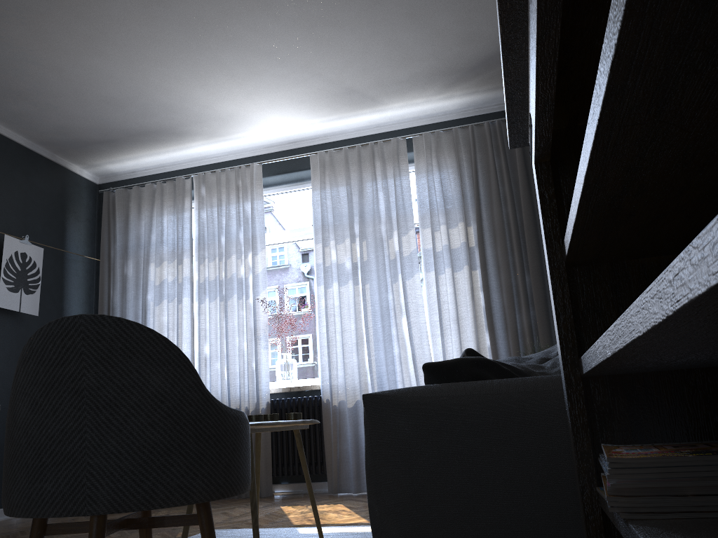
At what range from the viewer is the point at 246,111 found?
4967 millimetres

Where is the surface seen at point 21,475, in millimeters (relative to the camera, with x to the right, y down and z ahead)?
(-799, 465, 1472)

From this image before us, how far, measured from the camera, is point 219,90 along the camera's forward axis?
4637 mm

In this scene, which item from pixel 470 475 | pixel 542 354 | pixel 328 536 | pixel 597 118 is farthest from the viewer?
pixel 328 536

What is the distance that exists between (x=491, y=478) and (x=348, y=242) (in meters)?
3.82

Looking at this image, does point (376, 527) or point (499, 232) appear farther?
point (499, 232)

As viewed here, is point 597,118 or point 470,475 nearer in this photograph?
point 597,118

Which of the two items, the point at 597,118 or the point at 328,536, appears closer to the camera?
the point at 597,118

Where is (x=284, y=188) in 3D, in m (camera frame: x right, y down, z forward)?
(-0.69, -0.83, 5.74)

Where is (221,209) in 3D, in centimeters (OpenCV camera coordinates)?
(-120, -61, 542)

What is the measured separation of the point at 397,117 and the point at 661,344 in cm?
480

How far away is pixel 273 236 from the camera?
5.67 metres

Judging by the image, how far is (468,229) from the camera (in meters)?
4.79

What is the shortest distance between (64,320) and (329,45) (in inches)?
128

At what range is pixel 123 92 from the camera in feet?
15.0

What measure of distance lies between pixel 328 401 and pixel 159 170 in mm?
2788

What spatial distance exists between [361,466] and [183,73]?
3137 millimetres

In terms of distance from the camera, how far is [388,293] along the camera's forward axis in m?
4.87

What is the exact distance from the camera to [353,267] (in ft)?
16.3

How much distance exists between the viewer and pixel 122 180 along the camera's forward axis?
6002mm

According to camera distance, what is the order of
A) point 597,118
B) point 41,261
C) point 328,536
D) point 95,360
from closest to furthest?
point 597,118
point 95,360
point 328,536
point 41,261

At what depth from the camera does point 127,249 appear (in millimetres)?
5652

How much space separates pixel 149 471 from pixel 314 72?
3.61 meters
